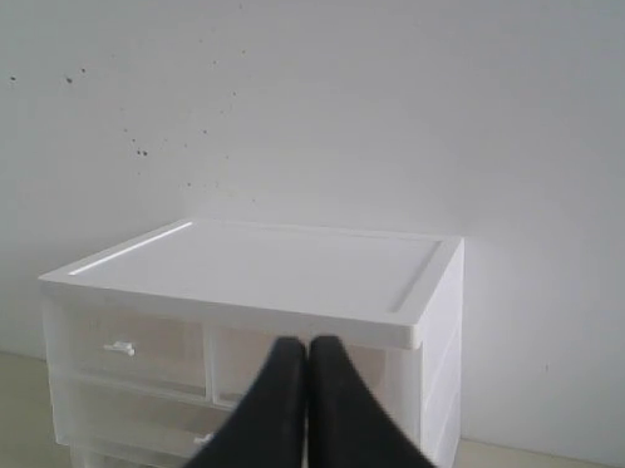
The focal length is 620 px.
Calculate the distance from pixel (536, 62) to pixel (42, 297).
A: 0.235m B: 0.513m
B: 0.513m
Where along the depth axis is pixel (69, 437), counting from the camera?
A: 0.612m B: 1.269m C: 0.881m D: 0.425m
A: 0.612m
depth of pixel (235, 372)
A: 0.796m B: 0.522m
B: 0.522m
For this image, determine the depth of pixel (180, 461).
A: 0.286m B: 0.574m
B: 0.574m
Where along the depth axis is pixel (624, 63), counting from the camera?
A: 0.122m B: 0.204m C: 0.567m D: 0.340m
C: 0.567m
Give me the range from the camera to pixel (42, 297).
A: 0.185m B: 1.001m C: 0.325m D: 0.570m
D: 0.570m
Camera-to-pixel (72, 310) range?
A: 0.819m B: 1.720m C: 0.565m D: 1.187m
C: 0.565m
